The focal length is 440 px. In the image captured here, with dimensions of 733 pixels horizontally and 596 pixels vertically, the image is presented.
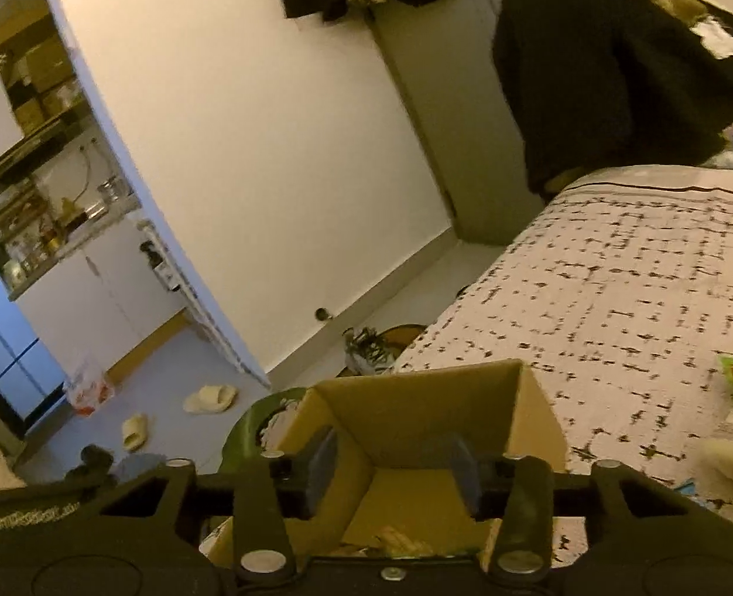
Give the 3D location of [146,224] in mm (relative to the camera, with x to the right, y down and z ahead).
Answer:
(-782, -271, 1399)

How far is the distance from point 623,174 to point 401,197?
3.625 feet

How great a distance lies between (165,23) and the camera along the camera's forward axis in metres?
1.020

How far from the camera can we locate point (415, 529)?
26.7 cm

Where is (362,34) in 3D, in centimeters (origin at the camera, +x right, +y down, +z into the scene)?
(-2.8, -96.4, 139.2)

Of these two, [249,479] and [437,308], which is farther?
[437,308]

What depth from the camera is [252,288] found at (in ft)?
4.374

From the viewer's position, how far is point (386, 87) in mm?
1484

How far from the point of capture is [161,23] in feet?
3.323

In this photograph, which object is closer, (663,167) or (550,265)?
(550,265)

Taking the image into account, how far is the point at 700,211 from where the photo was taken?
15.09 inches

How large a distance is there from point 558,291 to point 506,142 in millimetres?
1061

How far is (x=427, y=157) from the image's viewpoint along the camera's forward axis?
163.5 cm

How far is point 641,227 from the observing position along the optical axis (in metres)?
0.420

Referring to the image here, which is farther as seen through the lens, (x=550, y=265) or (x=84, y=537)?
(x=550, y=265)

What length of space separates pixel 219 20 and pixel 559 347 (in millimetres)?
1345

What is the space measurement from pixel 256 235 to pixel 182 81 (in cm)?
53.9
